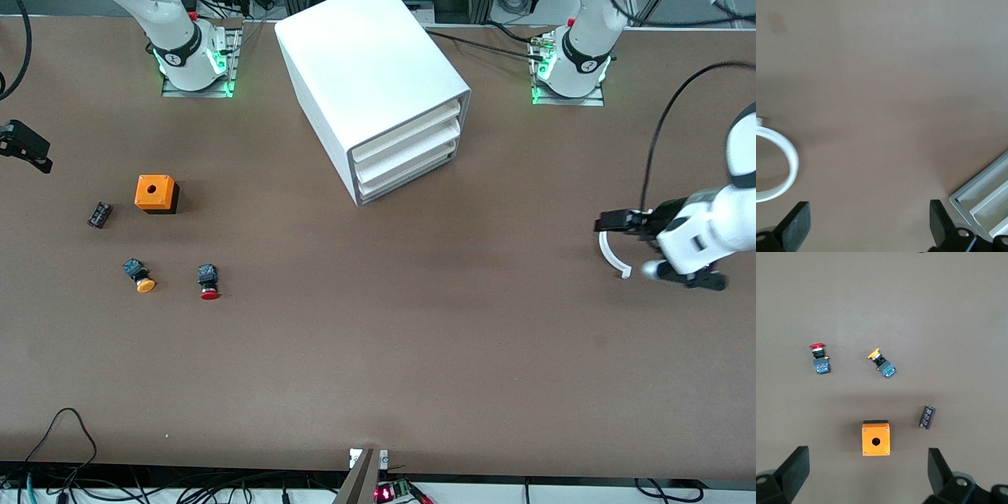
the surface at (866,436) z-depth (cm) = 52.9
the surface at (822,286) depth from viewpoint (cm) = 53.9
real distance the surface at (866,277) to the orange box located at (876,436) (cm) = 42.3
distance from camera to the orange box located at (876,436) (cm) = 53.0
the surface at (882,457) camera depth (cm) = 60.0
